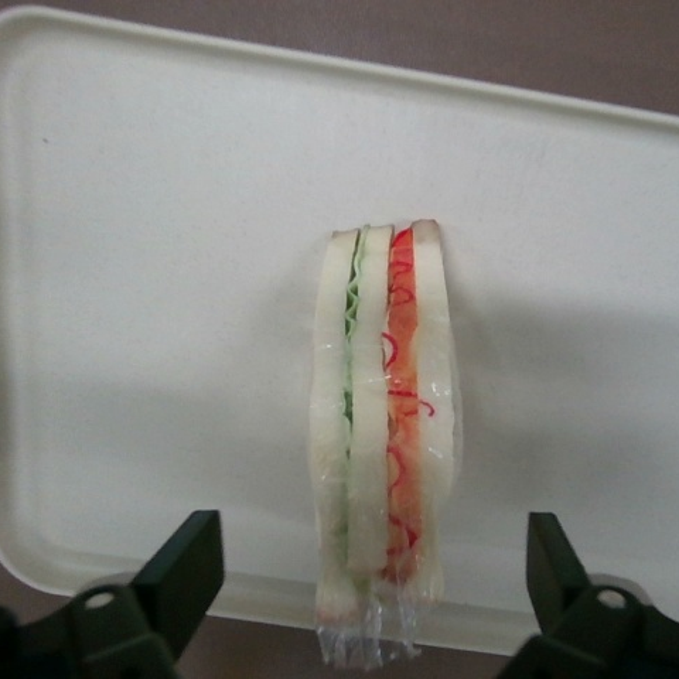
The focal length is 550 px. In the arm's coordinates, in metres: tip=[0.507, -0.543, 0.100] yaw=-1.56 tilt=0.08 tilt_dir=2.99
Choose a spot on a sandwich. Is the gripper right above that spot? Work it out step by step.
Sandwich: at (384, 423)
Where the gripper would land: (383, 488)
Offset right in the image ~ 0.000 m
Offset up in the image ~ 0.021 m
Image right, in the arm's axes = (cos(yaw), sin(yaw)) = (cos(-1.56), sin(-1.56)) = (0.011, -1.000)
Image up, in the arm's axes = (-sin(yaw), cos(yaw)) = (1.000, 0.011)
Move = offset right * image right + offset up * image up = 0.000 * (0.011, -1.000) + 0.021 * (1.000, 0.011) = (0.021, 0.000) m
New position = tip + move = (0.507, -0.543) + (0.021, 0.000) = (0.528, -0.543) m
Length of the move = sqrt(0.021**2 + 0.000**2) = 0.021 m
Lined up (within 0.02 m)? 0.021 >= 0.02, so no
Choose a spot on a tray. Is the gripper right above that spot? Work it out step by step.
Tray: at (147, 283)
Where the gripper would land: (383, 488)
Offset right in the image ~ -0.108 m
Offset up in the image ~ 0.060 m
Image right, in the arm's axes = (cos(yaw), sin(yaw)) = (cos(-1.56), sin(-1.56)) = (0.011, -1.000)
Image up, in the arm's axes = (-sin(yaw), cos(yaw)) = (1.000, 0.011)
Move = offset right * image right + offset up * image up = -0.108 * (0.011, -1.000) + 0.060 * (1.000, 0.011) = (0.059, 0.109) m
New position = tip + move = (0.507, -0.543) + (0.059, 0.109) = (0.566, -0.434) m
Length of the move = sqrt(0.059**2 + 0.109**2) = 0.124 m
Lined up (within 0.02 m)? 0.124 >= 0.02, so no
